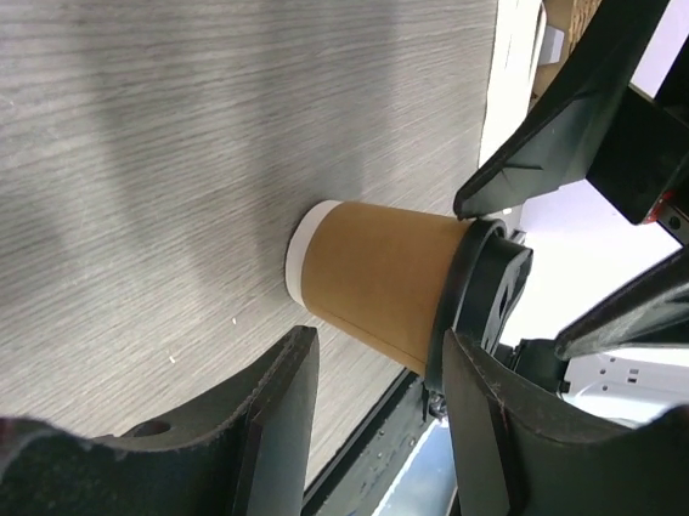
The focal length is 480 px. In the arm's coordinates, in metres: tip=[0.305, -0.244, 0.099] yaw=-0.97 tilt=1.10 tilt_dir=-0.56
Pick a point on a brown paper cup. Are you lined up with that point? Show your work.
Brown paper cup: pixel (368, 265)
Spot straight below the gripper: (181, 272)
Offset right in the picture ≈ 0.059 m
Offset up in the picture ≈ -0.011 m
Picture right, in the arm's axes = (cos(yaw), sin(yaw)) = (cos(-0.97), sin(-0.97)) = (0.565, -0.825)
Picture up, in the arm's axes = (-sin(yaw), cos(yaw)) = (0.825, 0.565)
Move = offset right · picture right + offset up · picture up = 0.059 · (0.565, -0.825) + (-0.011) · (0.825, 0.565) = (0.024, -0.055) m
Target = tip + move = (0.305, -0.244) + (0.024, -0.055) = (0.329, -0.299) m
Distance to move = √(0.024² + (-0.055)²) = 0.060 m
Lined up (within 0.02 m)? 0.060 ≥ 0.02, so no
